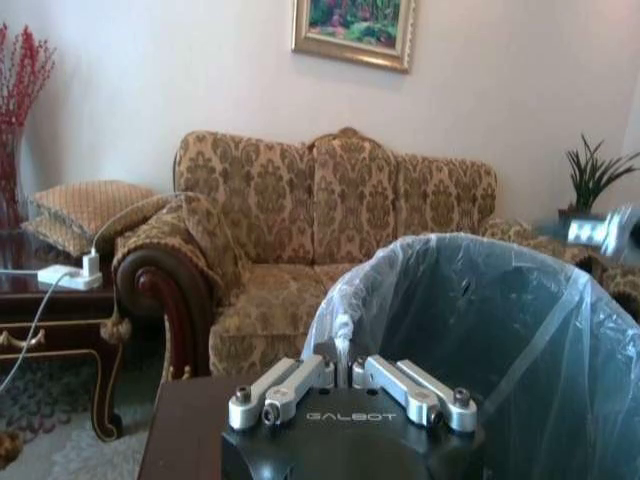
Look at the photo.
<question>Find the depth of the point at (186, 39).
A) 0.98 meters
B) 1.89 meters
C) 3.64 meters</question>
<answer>B)</answer>
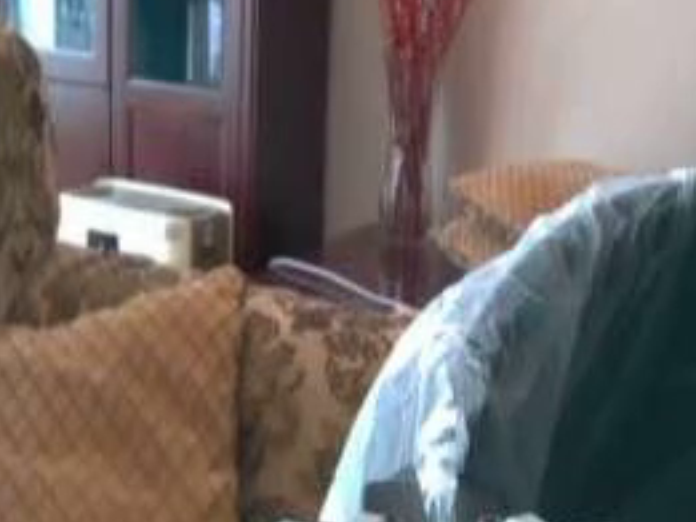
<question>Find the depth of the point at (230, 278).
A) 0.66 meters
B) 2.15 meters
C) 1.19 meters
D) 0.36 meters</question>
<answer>C)</answer>
